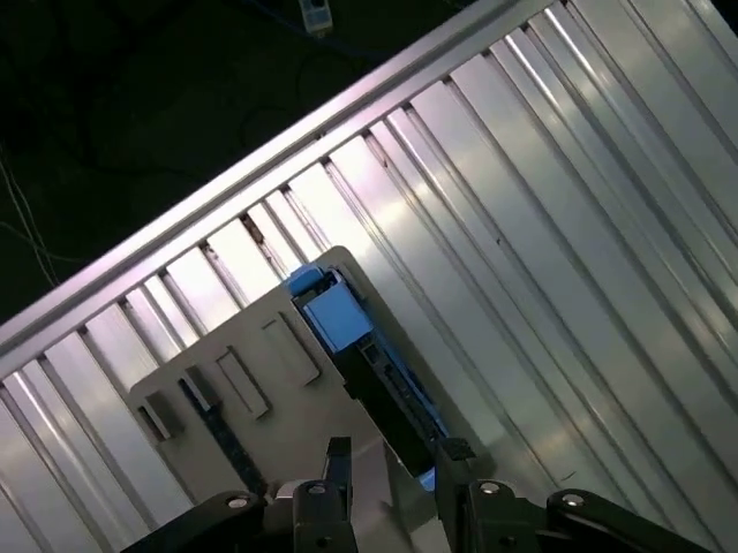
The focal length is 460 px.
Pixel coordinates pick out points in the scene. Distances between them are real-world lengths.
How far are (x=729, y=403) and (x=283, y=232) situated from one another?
385 millimetres

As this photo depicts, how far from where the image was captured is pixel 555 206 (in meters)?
0.370

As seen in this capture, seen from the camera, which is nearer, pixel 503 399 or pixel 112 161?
pixel 503 399

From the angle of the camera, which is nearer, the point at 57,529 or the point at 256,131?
the point at 57,529

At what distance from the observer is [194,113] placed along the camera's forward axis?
1183mm

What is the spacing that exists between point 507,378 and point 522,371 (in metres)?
0.013

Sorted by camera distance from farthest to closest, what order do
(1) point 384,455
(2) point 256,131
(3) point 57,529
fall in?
1. (2) point 256,131
2. (3) point 57,529
3. (1) point 384,455

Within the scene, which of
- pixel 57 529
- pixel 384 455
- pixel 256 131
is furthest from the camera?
pixel 256 131

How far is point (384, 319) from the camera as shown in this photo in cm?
36.0

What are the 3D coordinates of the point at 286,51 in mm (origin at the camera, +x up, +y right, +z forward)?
(600, -207, 1184)

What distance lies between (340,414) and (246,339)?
94 millimetres

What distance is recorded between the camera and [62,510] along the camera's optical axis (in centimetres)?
36.1

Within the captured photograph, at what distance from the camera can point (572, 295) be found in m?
0.367

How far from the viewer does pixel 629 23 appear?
14.67 inches

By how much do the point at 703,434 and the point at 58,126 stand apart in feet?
4.784

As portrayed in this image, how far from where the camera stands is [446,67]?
37.1cm

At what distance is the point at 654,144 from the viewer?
0.371 meters

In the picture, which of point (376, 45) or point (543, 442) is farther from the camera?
point (376, 45)

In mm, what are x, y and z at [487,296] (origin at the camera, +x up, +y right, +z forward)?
(-12, 97, 368)

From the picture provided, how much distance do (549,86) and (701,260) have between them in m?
0.188

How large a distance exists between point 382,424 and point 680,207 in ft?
1.055

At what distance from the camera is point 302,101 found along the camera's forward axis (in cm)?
118.0

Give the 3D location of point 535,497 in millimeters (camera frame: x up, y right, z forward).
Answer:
(-171, 134, 360)
